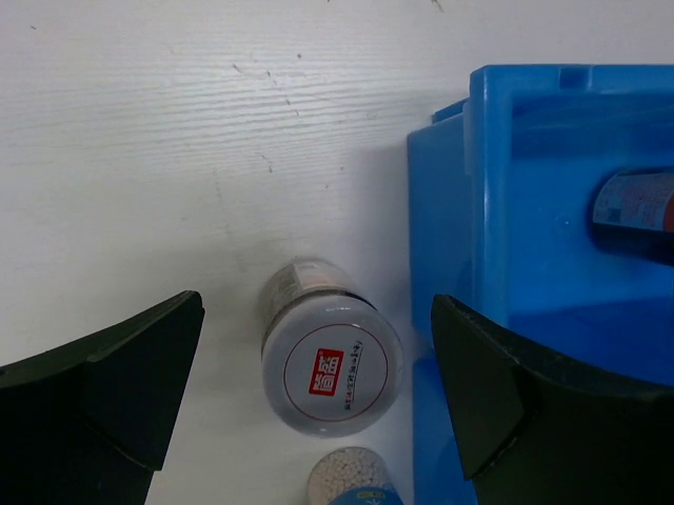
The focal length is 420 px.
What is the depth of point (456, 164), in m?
0.180
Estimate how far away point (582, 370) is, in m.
0.080
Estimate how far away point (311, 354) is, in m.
0.167
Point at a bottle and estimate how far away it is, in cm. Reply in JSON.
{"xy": [633, 205], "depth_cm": 24.3}
